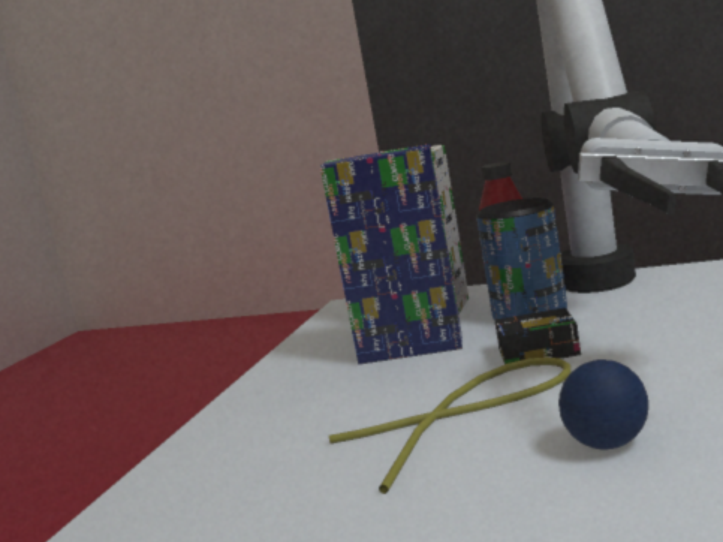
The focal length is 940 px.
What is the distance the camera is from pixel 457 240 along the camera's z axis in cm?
98.6

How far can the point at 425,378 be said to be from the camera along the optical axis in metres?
0.785

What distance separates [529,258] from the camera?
856 mm

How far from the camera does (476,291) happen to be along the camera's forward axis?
3.402 ft

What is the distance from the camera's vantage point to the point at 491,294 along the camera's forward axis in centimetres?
89.0

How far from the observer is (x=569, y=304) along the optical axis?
91.7 cm

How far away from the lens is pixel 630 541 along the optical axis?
0.474 meters

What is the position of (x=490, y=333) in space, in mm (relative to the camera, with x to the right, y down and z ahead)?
(121, 58, 874)

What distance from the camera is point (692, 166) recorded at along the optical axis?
622 mm

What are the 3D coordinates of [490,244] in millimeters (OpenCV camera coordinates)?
(121, -24, 870)

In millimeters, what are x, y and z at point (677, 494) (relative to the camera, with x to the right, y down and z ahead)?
(177, 125, 510)

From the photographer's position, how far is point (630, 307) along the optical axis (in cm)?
86.8
